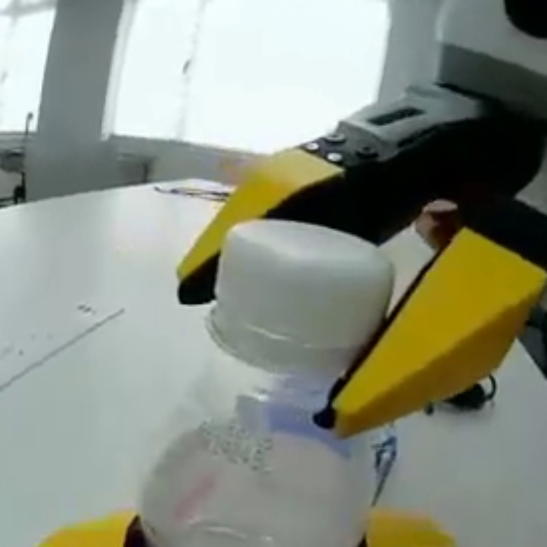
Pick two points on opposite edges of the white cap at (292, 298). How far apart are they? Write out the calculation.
True span: about 3.0 cm
Edge pixels: (218, 280), (380, 320)
Apparent span = sqrt((380 - 218)^2 + (320 - 280)^2) = 167 px
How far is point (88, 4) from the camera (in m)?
2.196
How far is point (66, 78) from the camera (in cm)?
246.6
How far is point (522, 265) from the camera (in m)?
0.074
